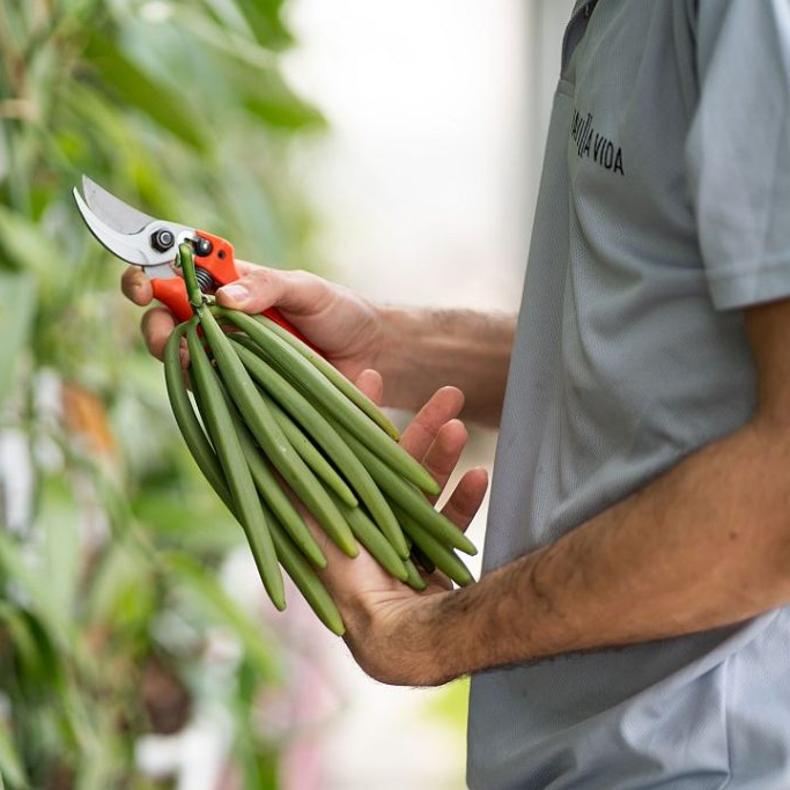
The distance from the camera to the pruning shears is 112.7 cm.
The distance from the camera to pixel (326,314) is 123.9 cm.
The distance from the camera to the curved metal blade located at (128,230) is 113.0 cm.
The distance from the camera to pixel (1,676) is 162.7 cm.
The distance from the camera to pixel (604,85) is 102.8 cm.
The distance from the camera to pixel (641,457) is 100.1 cm.
